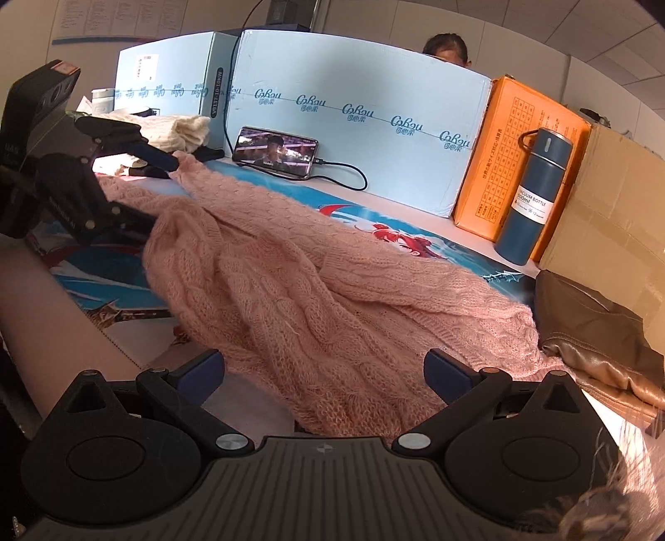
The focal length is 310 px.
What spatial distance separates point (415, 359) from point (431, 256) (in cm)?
20.0

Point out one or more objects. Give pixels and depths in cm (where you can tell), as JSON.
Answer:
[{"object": "cream knit", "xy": [182, 129], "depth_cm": 45.4}, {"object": "brown garment", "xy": [594, 333]}]

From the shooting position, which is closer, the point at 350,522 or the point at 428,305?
the point at 350,522

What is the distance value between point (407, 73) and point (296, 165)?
0.26m

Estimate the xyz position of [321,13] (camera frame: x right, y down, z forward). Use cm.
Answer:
(0.3, -370.3, 318.5)

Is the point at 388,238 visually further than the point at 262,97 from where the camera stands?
No

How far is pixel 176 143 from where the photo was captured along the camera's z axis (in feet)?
1.46

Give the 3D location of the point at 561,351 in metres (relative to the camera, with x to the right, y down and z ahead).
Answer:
(0.207, 0.064, 0.203)

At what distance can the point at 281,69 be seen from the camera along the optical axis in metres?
0.47

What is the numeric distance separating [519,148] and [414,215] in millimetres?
224

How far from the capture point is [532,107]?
1.198 feet

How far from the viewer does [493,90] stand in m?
0.40

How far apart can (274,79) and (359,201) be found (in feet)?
0.93

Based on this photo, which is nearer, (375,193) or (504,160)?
(504,160)

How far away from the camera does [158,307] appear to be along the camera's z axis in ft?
0.63

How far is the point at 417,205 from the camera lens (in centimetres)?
53.1

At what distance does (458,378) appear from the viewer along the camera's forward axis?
0.10m

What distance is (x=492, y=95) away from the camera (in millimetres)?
401
